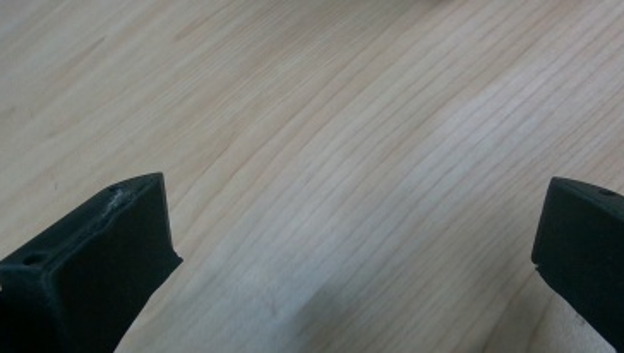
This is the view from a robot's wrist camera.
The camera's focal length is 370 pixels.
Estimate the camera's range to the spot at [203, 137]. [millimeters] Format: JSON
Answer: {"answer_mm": 174}
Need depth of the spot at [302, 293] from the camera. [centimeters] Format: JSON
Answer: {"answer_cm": 12.7}
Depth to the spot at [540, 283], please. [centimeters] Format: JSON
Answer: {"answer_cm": 10.6}
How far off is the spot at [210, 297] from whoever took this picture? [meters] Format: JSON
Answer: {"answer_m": 0.137}
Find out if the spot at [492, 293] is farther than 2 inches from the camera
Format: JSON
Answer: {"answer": true}
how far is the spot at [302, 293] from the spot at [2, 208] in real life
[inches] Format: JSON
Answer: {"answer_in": 7.0}
